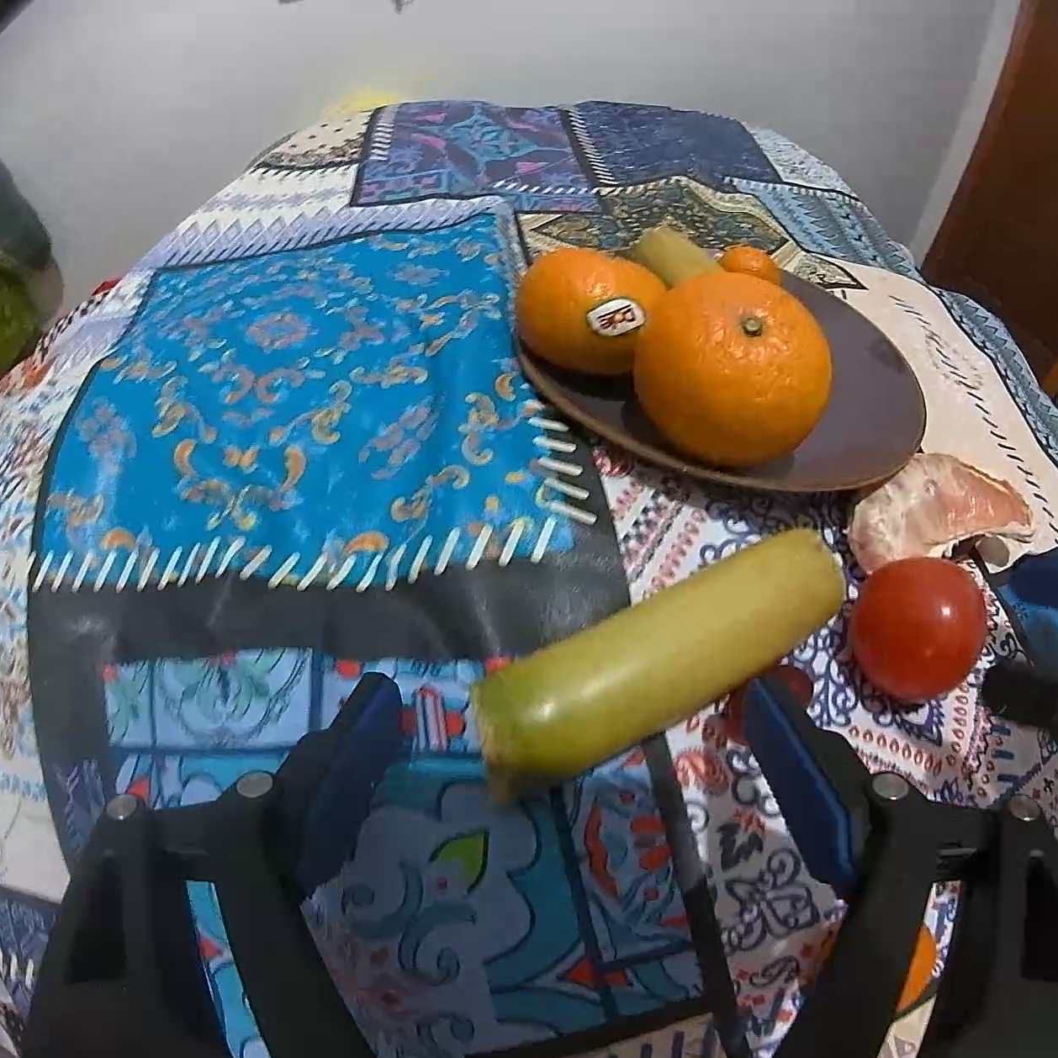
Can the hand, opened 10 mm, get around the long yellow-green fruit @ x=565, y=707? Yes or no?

no

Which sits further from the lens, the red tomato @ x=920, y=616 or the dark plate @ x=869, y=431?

the dark plate

